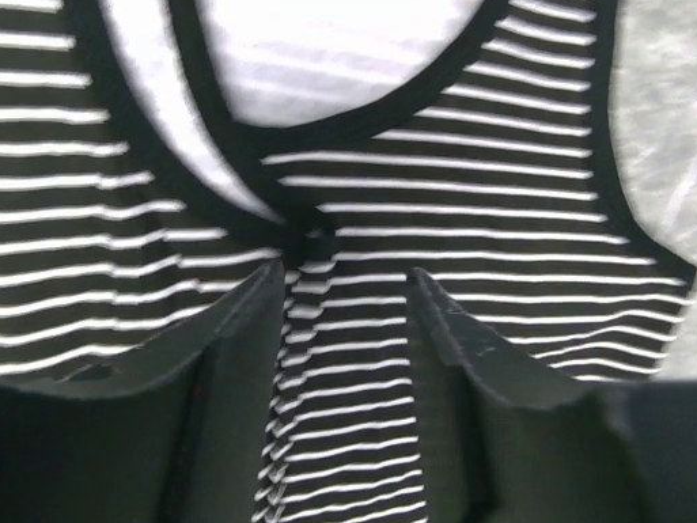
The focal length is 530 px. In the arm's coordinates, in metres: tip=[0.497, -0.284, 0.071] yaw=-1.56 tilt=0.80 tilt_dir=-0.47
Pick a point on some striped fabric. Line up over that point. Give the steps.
Striped fabric: pixel (489, 190)
Spot straight below the gripper: (291, 239)
Gap right in the picture ~ 0.085 m
Gap up in the picture ~ 0.013 m
Picture right, in the arm's axes = (cos(yaw), sin(yaw)) = (cos(-1.56), sin(-1.56)) = (0.011, -1.000)
Picture up, in the arm's axes = (-sin(yaw), cos(yaw)) = (1.000, 0.011)
Move = gap right * picture right + gap up * picture up = 0.085 * (0.011, -1.000) + 0.013 * (1.000, 0.011) = (0.014, -0.085) m
Target = tip + move = (0.497, -0.284) + (0.014, -0.085) = (0.511, -0.369) m
Distance to move = sqrt(0.014**2 + (-0.085)**2) = 0.086 m
Lined up before the move (within 0.02 m)? 0.086 >= 0.02, so no
